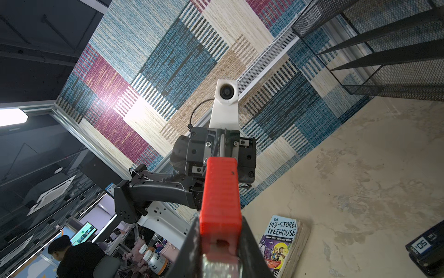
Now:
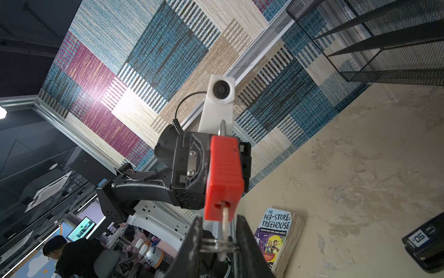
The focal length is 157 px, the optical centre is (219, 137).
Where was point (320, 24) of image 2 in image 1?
[323, 40]
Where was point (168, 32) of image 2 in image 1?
[179, 45]
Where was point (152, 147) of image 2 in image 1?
[160, 153]
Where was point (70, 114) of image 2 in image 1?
[84, 119]
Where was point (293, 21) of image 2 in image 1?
[297, 37]
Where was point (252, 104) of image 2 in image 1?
[258, 114]
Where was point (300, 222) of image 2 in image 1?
[305, 230]
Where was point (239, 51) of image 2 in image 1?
[246, 63]
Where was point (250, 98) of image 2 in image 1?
[256, 108]
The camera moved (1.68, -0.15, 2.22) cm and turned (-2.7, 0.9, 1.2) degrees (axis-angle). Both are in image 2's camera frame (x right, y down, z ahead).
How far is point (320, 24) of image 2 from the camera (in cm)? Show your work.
In image 1: (323, 40)
Lens distortion: small, but non-square pixels can throw off triangulation
Depth ≈ 55.8 cm
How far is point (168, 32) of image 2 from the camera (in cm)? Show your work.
In image 1: (179, 45)
Lens distortion: small, but non-square pixels can throw off triangulation
Depth ≈ 58.3 cm
